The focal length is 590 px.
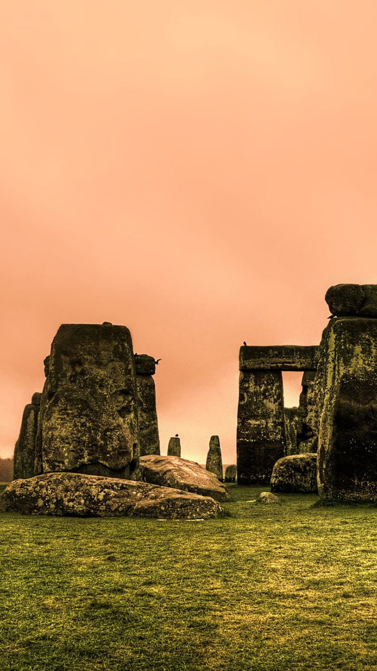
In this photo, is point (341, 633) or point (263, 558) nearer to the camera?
point (341, 633)

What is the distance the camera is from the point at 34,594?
134 inches

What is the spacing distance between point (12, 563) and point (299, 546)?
86.7 inches

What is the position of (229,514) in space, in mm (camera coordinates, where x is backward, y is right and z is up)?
(-6461, 446, -1947)

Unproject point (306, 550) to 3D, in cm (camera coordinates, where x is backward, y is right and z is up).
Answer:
(-462, 92, -167)

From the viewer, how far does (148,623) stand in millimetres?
2947

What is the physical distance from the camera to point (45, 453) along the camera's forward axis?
8406 millimetres

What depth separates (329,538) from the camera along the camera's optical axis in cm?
509

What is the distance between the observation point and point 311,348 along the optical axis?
602 inches

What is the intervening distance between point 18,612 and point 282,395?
487 inches

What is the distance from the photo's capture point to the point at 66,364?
880 centimetres

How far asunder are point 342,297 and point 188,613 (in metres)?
5.77

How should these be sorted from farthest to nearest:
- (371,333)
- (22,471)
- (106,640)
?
(22,471) > (371,333) > (106,640)

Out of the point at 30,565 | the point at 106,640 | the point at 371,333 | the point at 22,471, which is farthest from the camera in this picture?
the point at 22,471

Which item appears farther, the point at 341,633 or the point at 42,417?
the point at 42,417

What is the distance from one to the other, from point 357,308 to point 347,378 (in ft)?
3.48

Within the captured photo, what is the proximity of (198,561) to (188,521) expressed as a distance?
1.72m

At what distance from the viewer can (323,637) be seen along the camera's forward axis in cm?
279

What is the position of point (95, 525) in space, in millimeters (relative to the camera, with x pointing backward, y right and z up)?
(-5730, -901, -1829)

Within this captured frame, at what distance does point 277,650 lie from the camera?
2.64 m

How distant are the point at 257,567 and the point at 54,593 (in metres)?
1.38

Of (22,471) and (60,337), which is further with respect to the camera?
(22,471)

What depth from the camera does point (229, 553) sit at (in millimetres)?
4438
